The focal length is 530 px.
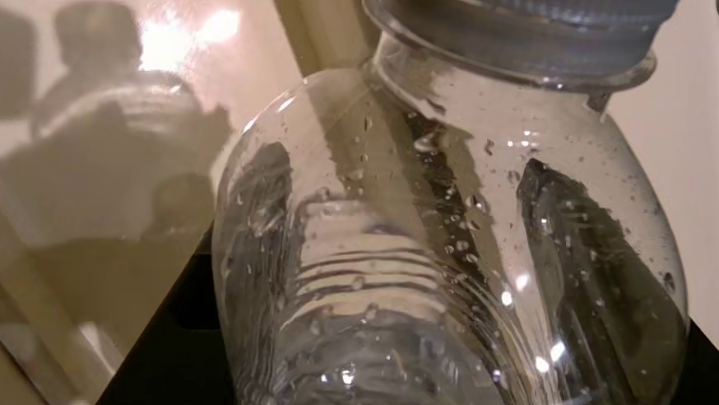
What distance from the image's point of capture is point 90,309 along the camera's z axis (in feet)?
0.878

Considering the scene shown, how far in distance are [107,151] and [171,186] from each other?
3.4 cm

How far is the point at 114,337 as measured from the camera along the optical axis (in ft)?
0.907

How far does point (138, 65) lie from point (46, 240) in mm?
93

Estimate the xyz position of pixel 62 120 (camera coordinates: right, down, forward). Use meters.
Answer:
(-0.134, -0.037, 0.239)

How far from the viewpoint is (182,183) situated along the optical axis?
0.881 ft

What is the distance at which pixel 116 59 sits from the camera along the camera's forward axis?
0.241 metres

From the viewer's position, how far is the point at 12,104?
22.9cm

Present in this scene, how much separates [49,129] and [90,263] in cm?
6.8

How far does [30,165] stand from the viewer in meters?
0.238

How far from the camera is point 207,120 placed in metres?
0.265

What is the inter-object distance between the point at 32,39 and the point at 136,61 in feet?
0.138

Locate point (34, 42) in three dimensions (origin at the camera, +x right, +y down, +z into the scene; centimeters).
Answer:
(-13.9, -6.9, 22.5)

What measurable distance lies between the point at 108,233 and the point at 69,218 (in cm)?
1.9

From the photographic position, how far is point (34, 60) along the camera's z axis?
8.96 inches

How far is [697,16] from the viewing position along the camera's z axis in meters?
0.266

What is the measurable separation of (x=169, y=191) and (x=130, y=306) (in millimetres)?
64

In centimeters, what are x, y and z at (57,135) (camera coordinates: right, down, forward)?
(-13.7, -3.1, 24.0)
